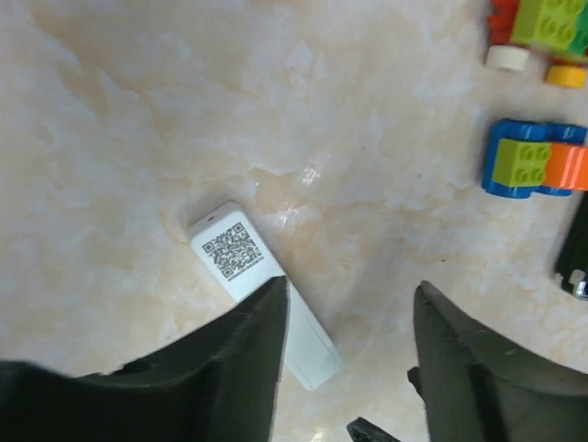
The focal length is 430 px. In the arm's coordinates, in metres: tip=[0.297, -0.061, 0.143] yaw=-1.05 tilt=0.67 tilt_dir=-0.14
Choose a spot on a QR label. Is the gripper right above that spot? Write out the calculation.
QR label: at (231, 248)
Spot straight below the gripper: (251, 199)
Offset right in the picture ≈ -0.018 m
Offset up in the picture ≈ -0.022 m
Picture right, in the arm's axes = (cos(yaw), sin(yaw)) = (cos(-1.05), sin(-1.05)) = (0.498, -0.867)
Picture up, in the arm's axes = (-sin(yaw), cos(yaw)) = (0.867, 0.498)
Move = offset right × picture right + offset up × picture up = -0.018 × (0.498, -0.867) + (-0.022) × (0.867, 0.498) = (-0.028, 0.005) m
Target = tip + move = (0.297, -0.061) + (-0.028, 0.005) = (0.269, -0.056) m
Distance to move = √((-0.028)² + 0.005²) = 0.028 m
Lined up (within 0.02 m)? 0.028 ≥ 0.02, so no
